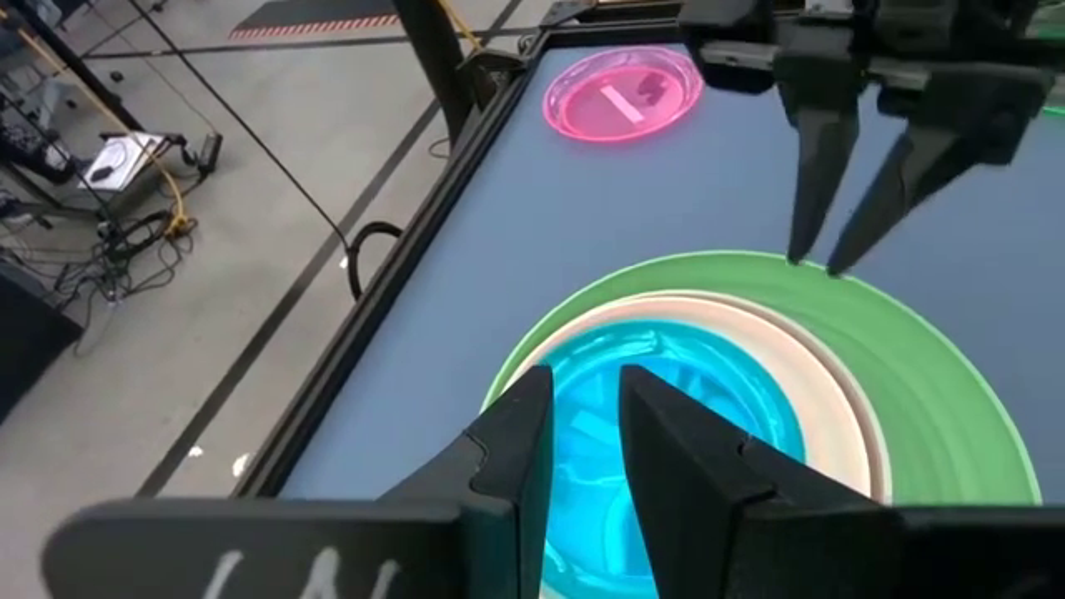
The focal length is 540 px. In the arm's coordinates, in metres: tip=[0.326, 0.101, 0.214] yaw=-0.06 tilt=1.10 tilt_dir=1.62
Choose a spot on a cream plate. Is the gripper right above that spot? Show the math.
Cream plate: pixel (834, 391)
Where the gripper would land: below the image
Offset right in the image ≈ 0.103 m
Offset up in the image ≈ 0.087 m
Image right, in the arm's axes = (cos(yaw), sin(yaw)) = (cos(-0.06), sin(-0.06)) = (0.998, -0.060)
Image up, in the arm's axes = (-sin(yaw), cos(yaw)) = (0.060, 0.998)
Move = offset right × image right + offset up × image up = 0.103 × (0.998, -0.060) + 0.087 × (0.060, 0.998) = (0.108, 0.081) m
Goal = tip + move = (0.326, 0.101) + (0.108, 0.081) = (0.434, 0.182) m
Length of the move = √(0.108² + 0.081²) = 0.135 m
Lined up (within 0.02 m)? 0.135 ≥ 0.02, so no
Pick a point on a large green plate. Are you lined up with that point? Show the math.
Large green plate: pixel (909, 360)
Where the gripper would land: below the image
Offset right in the image ≈ 0.144 m
Offset up in the image ≈ 0.102 m
Image right, in the arm's axes = (cos(yaw), sin(yaw)) = (cos(-0.06), sin(-0.06)) = (0.998, -0.060)
Image up, in the arm's axes = (-sin(yaw), cos(yaw)) = (0.060, 0.998)
Move = offset right × image right + offset up × image up = 0.144 × (0.998, -0.060) + 0.102 × (0.060, 0.998) = (0.150, 0.093) m
Goal = tip + move = (0.326, 0.101) + (0.150, 0.093) = (0.476, 0.194) m
Length of the move = √(0.150² + 0.093²) = 0.176 m
Lined up (within 0.02 m)? 0.176 ≥ 0.02, so no
